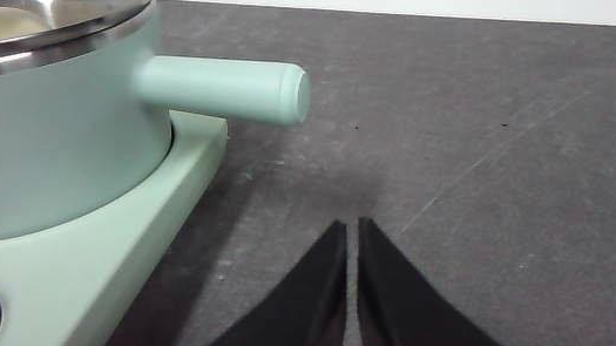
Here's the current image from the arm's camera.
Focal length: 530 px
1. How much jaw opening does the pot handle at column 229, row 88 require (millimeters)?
29 mm
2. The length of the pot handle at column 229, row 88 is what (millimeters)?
85 mm
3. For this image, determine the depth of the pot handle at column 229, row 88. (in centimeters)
25.3 cm
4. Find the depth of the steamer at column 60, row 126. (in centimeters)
23.4 cm
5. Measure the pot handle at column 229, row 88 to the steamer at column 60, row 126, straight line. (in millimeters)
74 mm
